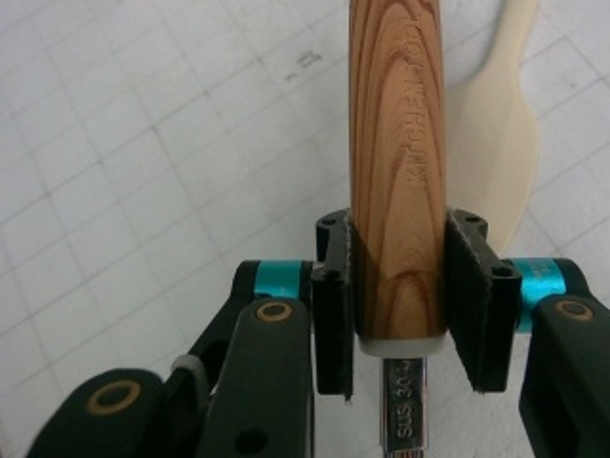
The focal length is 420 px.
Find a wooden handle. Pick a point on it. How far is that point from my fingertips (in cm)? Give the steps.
Where the fingertips would meet: pixel (388, 252), depth ≈ 11.2 cm
Wooden handle: pixel (395, 31), depth ≈ 8.2 cm
Ahead = object depth - fingertip depth = 8.2 - 11.2 = -3.0 cm
Right of the fingertips ≈ -0.1 cm
Down from the fingertips ≈ -4.6 cm
Total distance = sqrt(ahead^2 + right^2 + down^2) = sqrt((-3.0)^2 + (-0.1)^2 + (-4.6)^2) = 5.5 cm
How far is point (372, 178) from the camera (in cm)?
8.0
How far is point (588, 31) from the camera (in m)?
0.143
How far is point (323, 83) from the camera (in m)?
0.152
